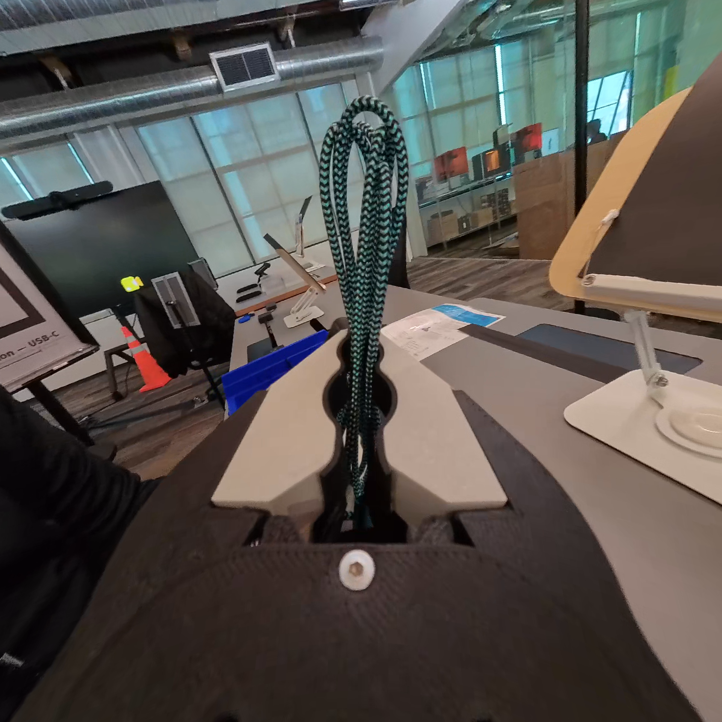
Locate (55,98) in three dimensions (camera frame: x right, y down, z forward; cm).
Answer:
(-310.1, -265.9, 307.0)

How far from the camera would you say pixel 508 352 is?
1.893ft

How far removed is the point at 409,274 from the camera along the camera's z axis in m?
4.463

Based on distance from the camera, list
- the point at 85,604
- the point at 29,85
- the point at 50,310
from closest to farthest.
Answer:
the point at 85,604, the point at 50,310, the point at 29,85

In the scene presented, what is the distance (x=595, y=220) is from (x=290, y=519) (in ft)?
1.504

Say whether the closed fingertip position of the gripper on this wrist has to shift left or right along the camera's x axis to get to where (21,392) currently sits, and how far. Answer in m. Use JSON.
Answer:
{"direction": "left", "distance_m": 4.352}

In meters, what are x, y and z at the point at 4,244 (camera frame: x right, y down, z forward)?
(-0.686, -0.224, 0.583)

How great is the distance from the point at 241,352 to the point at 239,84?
4.006 m

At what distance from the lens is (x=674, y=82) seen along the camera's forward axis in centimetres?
364.4

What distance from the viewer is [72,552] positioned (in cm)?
32.4

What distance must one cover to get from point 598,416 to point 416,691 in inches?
17.74

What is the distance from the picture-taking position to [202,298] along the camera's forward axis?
1.959 meters

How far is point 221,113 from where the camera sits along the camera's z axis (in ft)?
13.670

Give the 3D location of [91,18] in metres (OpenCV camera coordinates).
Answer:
(-1.926, -2.448, 2.166)

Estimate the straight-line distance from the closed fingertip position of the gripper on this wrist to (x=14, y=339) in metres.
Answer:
0.812

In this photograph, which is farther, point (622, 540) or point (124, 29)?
point (124, 29)

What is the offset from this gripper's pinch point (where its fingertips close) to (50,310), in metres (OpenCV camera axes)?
(-0.657, -0.091, 0.488)

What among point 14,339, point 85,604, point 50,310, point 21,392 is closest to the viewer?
point 85,604

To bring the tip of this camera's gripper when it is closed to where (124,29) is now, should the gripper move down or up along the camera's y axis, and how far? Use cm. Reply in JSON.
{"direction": "up", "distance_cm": 251.2}

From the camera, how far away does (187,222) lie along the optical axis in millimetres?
4406

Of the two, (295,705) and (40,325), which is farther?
(40,325)

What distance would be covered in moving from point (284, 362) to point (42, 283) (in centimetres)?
52.1

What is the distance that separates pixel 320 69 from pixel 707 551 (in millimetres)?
5288

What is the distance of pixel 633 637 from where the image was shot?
46 mm

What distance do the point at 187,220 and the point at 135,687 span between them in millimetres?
5437

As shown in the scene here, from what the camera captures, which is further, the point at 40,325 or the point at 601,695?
the point at 40,325

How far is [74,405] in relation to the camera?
3575 millimetres
